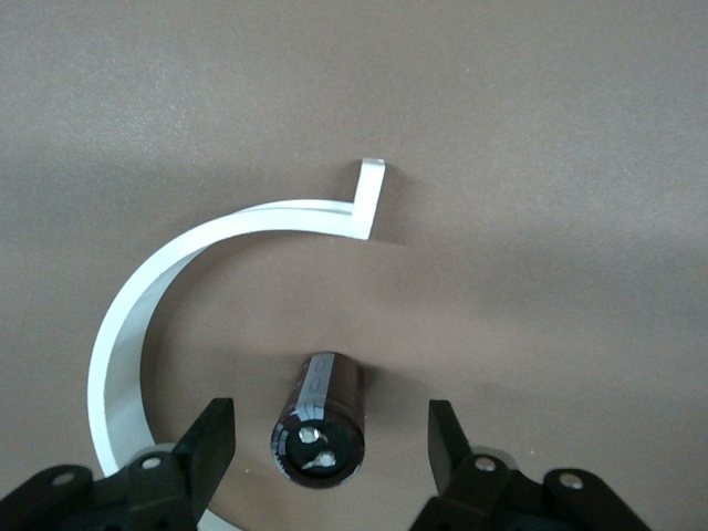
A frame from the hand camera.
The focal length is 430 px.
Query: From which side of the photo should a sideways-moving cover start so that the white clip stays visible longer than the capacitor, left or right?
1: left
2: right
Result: 2
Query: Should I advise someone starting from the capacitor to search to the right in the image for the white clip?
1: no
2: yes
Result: 1
